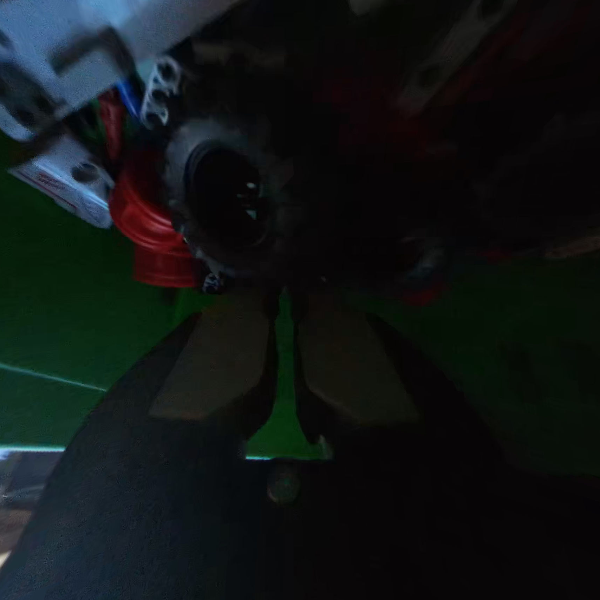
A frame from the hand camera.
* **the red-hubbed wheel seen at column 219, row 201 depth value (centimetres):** 8
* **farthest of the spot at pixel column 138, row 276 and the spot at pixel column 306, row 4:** spot at pixel column 138, row 276
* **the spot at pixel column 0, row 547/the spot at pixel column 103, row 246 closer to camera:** spot at pixel column 103, row 246
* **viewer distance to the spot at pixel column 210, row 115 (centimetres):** 6
